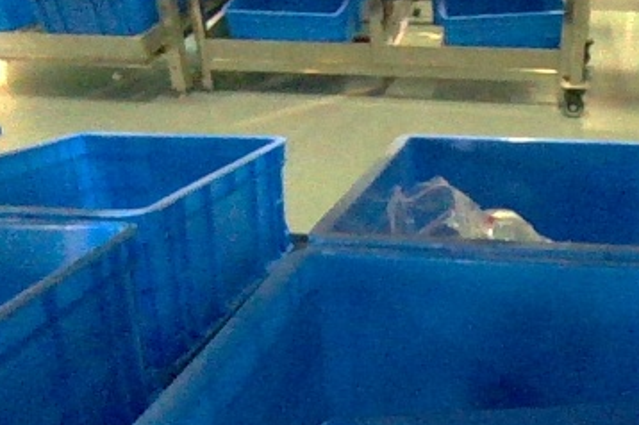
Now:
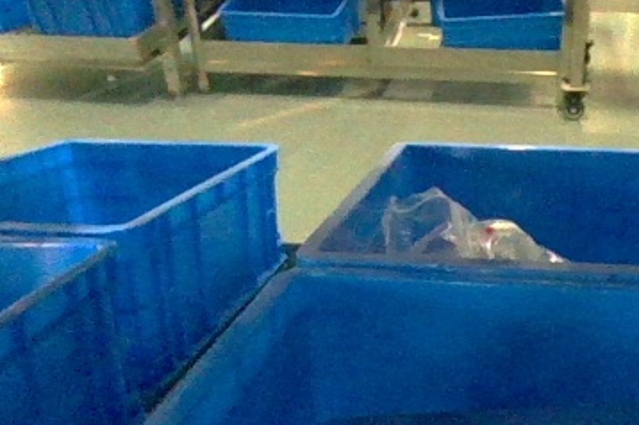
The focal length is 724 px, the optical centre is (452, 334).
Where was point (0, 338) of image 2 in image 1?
[35, 307]
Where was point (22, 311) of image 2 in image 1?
[53, 284]
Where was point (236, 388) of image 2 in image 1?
[257, 354]
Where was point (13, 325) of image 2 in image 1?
[46, 297]
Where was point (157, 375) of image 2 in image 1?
[173, 355]
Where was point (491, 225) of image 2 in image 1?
[493, 215]
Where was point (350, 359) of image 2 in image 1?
[360, 335]
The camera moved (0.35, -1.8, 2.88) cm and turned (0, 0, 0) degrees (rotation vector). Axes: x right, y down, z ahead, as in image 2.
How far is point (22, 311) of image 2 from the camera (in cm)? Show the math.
Same point in image 1: (53, 284)
Lens distortion: small
Corrected for the turn = (53, 284) rotated by (0, 0, 0) degrees = (53, 284)
Shift in x = 53 - 22 = 31 px
Pixels from centre = 53 - 452 = -399 px
Depth = (focal length * move right - pixels from centre * move ahead) / shift = (724 * 0.35 - (-399) * 2.88) / 31 = (253.4 - (-1149.12)) / 31 = 1402.52 / 31 = 45.2 cm
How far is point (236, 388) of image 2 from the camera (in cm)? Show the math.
Same point in image 1: (257, 354)
Lens distortion: small
Corrected for the turn = (257, 354) rotated by (0, 0, 0) degrees = (257, 354)
Shift in y = 354 - 388 = -34 px
Pixels from centre = 354 - 334 = 20 px
Depth = (focal length * move down - pixels from centre * move ahead) / shift = (724 * (-1.8) - 20 * 2.88) / (-34) = (-1303.2 - 57.6) / (-34) = -1360.8 / (-34) = 40.0 cm
